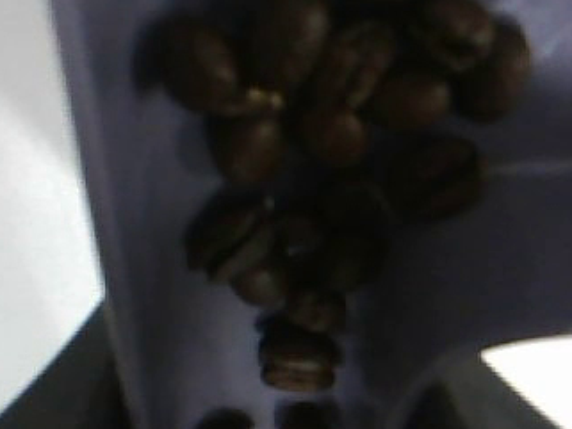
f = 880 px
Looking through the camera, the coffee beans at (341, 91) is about 4.1 inches away.
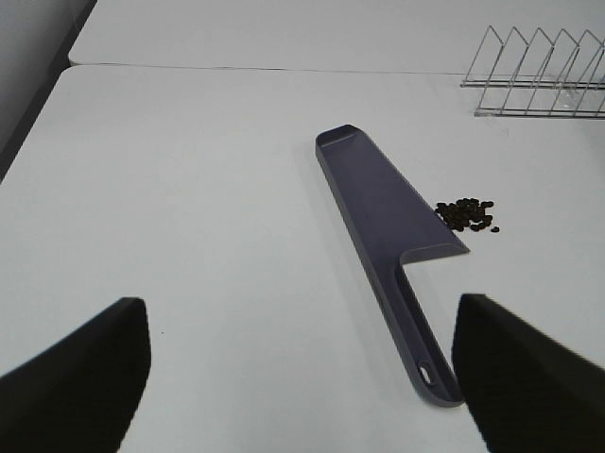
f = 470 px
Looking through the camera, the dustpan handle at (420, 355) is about 15.0 inches away.
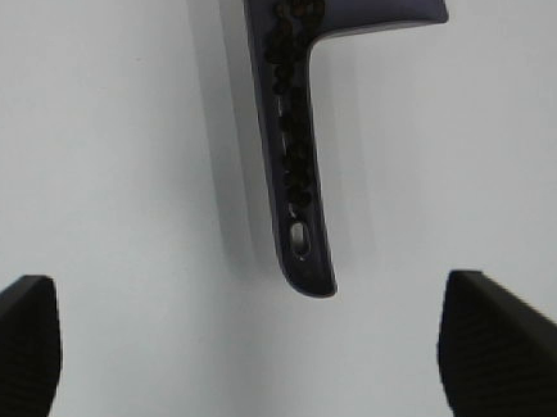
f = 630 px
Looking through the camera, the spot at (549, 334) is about 3.8 inches away.
